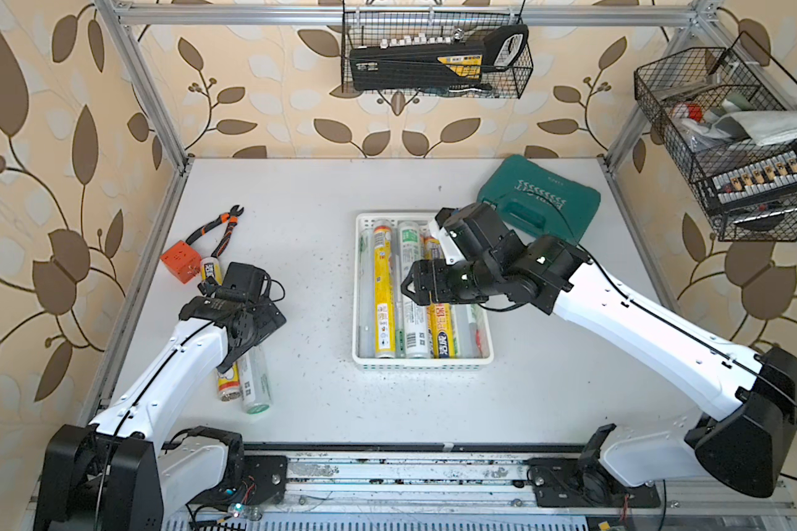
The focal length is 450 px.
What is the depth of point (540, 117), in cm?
115.4
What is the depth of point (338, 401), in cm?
84.4
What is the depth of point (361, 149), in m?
1.247
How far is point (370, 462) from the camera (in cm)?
78.4
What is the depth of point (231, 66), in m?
1.035
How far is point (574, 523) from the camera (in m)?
0.717
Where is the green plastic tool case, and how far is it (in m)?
(532, 196), 1.089 m
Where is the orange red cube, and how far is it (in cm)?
(180, 260), 96.9 cm
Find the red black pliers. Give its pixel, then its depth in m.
(231, 218), 1.095 m
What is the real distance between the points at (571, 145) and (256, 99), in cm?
83.4
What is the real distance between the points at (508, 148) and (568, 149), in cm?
16.1
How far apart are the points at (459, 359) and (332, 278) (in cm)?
31.9
